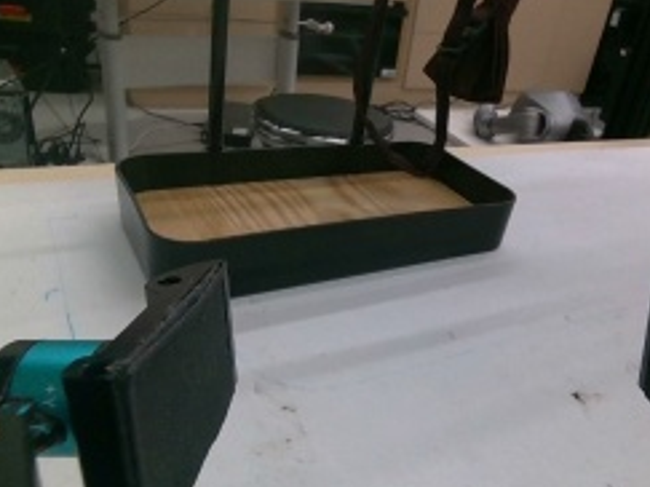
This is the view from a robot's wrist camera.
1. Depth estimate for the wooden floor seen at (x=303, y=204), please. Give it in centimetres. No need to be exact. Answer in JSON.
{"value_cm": 34}
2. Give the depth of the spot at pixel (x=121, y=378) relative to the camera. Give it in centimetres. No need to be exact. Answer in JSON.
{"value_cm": 6}
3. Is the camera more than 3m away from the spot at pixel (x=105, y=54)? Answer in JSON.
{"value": false}
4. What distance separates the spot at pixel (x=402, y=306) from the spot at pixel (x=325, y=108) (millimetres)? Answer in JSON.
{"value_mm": 1130}
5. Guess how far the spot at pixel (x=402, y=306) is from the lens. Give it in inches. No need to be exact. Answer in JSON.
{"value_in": 11}
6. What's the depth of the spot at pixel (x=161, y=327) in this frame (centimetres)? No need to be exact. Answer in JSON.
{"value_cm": 8}
